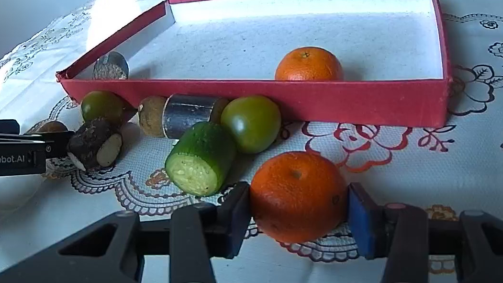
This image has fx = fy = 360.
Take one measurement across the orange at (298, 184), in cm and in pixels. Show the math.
Actual span ≈ 3.5 cm
Opposite edges: (298, 152), (298, 242)
Span in the image = 242 - 152 = 90 px
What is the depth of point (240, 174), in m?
0.193
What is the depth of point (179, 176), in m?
0.179
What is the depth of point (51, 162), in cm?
22.4
